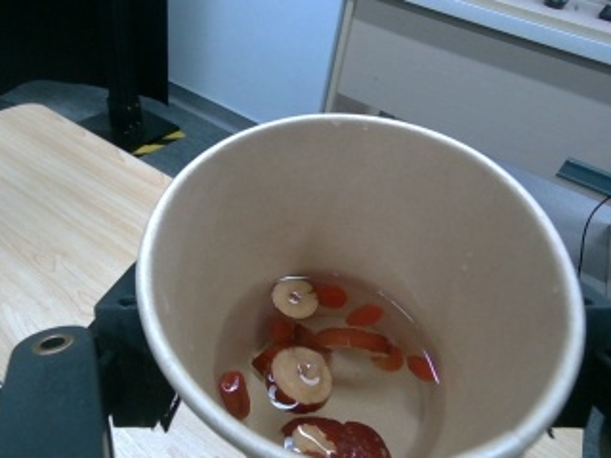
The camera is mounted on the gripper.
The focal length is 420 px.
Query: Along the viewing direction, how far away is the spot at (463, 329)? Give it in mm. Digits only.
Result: 99
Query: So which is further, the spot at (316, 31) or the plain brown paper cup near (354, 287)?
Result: spot at (316, 31)
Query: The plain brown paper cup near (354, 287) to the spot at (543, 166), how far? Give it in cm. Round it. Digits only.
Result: 135
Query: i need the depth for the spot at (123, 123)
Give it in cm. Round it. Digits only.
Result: 166
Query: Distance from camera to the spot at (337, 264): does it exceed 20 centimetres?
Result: No.
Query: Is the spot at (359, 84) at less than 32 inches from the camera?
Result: No.
